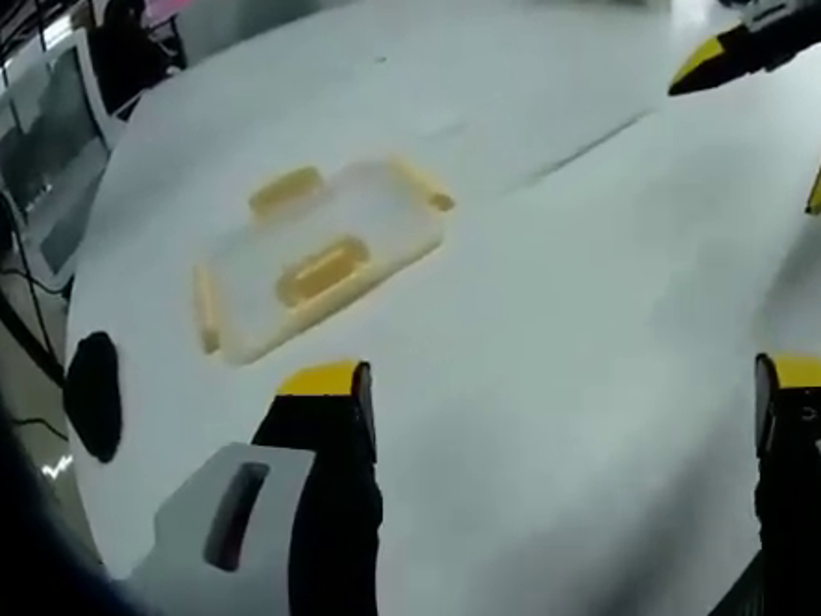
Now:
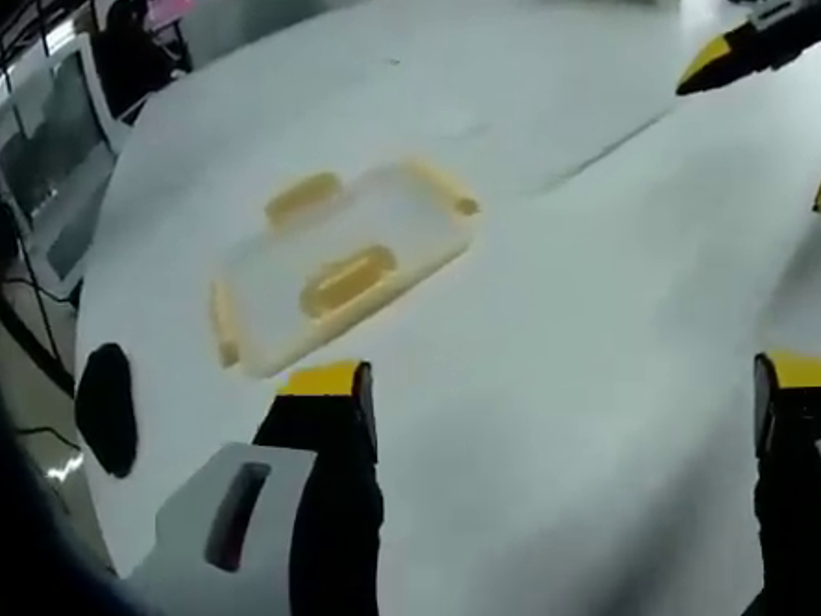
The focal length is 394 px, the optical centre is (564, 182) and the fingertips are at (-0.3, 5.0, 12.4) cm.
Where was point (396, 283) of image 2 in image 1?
[370, 275]
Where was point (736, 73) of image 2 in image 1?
[730, 74]
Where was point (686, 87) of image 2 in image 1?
[679, 88]
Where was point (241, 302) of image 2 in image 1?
[225, 291]
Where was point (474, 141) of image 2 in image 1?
[456, 139]
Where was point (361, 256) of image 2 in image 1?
[336, 247]
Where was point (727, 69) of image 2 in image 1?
[720, 70]
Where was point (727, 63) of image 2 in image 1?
[720, 64]
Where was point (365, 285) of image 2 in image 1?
[340, 276]
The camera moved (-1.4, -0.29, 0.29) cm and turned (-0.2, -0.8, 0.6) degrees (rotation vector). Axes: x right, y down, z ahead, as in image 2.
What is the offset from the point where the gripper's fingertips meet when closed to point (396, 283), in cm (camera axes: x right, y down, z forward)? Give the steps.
Same point in image 1: (370, 275)
Lens distortion: too large to triangulate
Depth: about 20.7 cm
Right of the camera: about -9.7 cm
Down from the camera: about 5.9 cm
From the fingertips = (right, down, depth) - fingertips = (-9.7, 5.9, 20.7) - (-0.3, 5.0, 12.4) = (-9.4, 0.9, 8.3) cm
Is that point where the fingertips would close? no
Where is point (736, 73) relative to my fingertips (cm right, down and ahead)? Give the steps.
Same point in image 1: (730, 74)
Lens distortion: too large to triangulate
Depth: about 23.7 cm
Right of the camera: about 11.5 cm
Down from the camera: about -7.3 cm
From the fingertips = (right, down, depth) - fingertips = (11.5, -7.3, 23.7) - (-0.3, 5.0, 12.4) = (11.8, -12.3, 11.3) cm
Is that point where the fingertips would close? no
